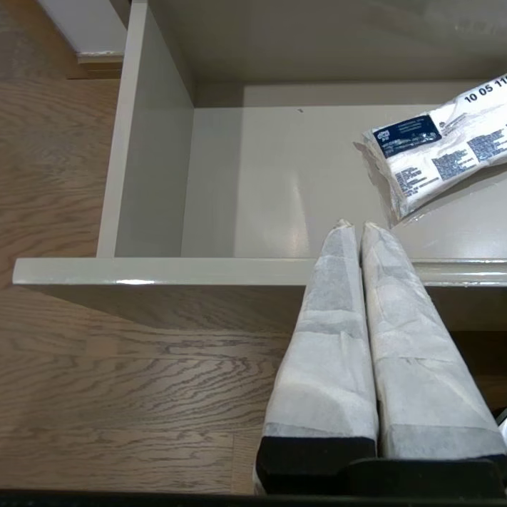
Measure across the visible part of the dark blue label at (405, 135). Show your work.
Physical span ≈ 6.8 cm
Endpoints: (379, 145), (435, 125)
Apparent span = √((435 − 379)² + (145 − 125)²) = 59 px
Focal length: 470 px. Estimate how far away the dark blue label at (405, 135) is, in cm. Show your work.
Distance = focal length × physical span ÷ apparent span = 470 × 6.8 ÷ 59 = 54.2 cm
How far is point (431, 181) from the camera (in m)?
0.498
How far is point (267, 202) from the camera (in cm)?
54.5
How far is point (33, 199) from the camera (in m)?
1.004
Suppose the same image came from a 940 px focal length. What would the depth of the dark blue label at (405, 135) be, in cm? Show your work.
Distance = focal length × physical span ÷ apparent span = 940 × 6.8 ÷ 59 = 108.3 cm
